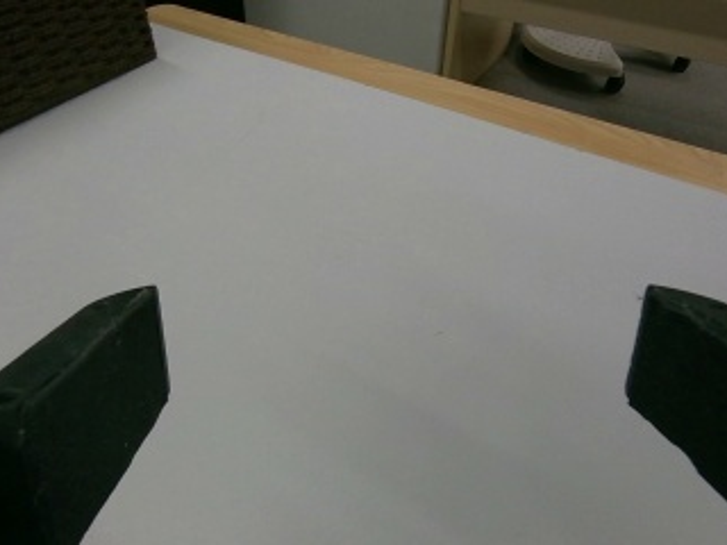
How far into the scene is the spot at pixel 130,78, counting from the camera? Roughly 473 mm from the viewpoint.
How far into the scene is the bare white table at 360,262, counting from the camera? Roughly 302 mm from the viewpoint.
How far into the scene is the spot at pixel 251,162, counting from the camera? Roughly 375 mm from the viewpoint.
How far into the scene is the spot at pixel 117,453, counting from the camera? Roughly 74 mm from the viewpoint.
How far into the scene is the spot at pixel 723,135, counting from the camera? Roughly 1429 mm from the viewpoint.
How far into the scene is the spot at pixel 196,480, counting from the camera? Roughly 211 mm from the viewpoint.
